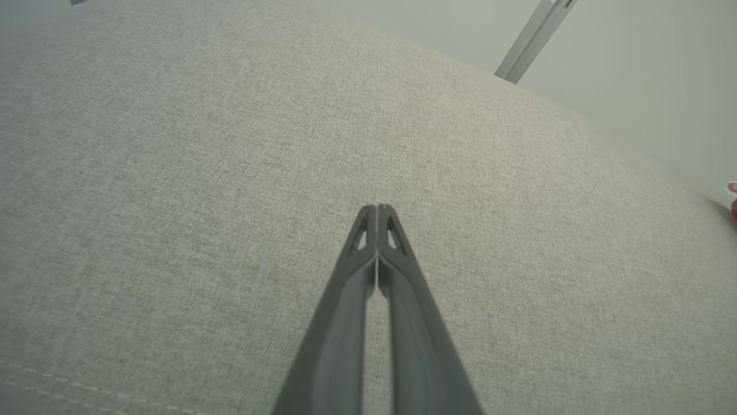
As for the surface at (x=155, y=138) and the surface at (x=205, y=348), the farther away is the surface at (x=155, y=138).
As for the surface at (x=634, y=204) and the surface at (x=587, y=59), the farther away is the surface at (x=587, y=59).
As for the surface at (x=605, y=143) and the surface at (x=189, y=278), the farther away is the surface at (x=605, y=143).
